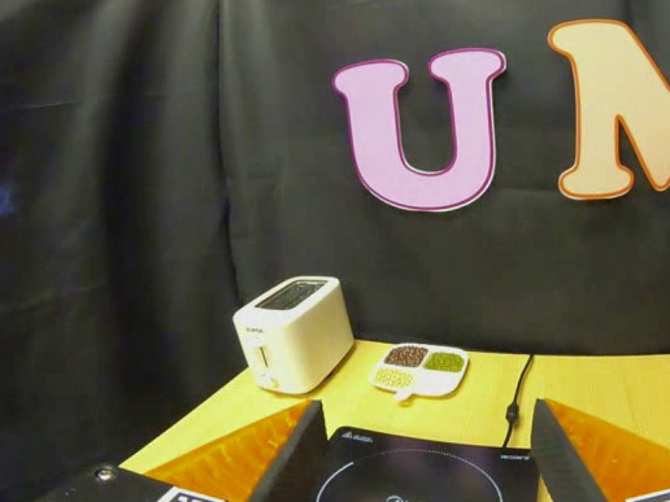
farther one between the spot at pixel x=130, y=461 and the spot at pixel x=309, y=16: spot at pixel x=309, y=16
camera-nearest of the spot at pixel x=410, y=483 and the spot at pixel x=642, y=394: spot at pixel x=410, y=483
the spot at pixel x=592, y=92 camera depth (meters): 0.470
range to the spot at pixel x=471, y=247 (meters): 0.669
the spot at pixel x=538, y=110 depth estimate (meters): 0.536
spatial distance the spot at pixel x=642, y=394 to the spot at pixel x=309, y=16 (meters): 0.976
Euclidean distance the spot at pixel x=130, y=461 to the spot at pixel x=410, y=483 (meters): 0.436
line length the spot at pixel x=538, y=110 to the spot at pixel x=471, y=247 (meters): 0.279
